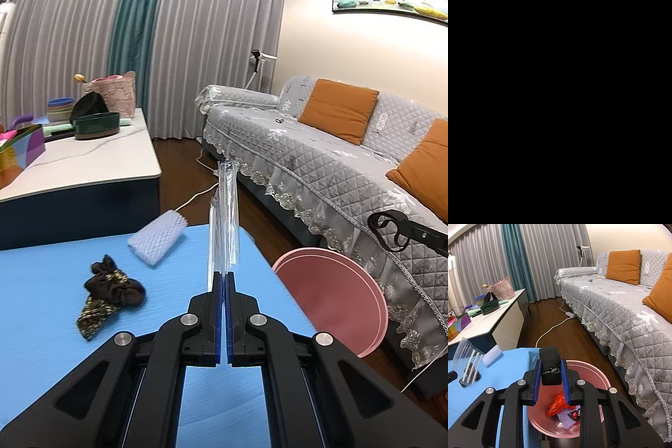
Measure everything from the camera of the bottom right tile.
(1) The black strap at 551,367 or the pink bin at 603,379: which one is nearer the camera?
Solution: the black strap
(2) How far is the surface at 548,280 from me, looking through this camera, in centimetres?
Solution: about 189.3 centimetres
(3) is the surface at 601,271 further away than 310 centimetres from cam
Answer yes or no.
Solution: no
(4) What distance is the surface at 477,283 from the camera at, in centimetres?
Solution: about 153.0 centimetres
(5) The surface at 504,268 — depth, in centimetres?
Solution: about 155.1 centimetres
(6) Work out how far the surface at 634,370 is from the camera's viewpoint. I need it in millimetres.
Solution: about 316 millimetres
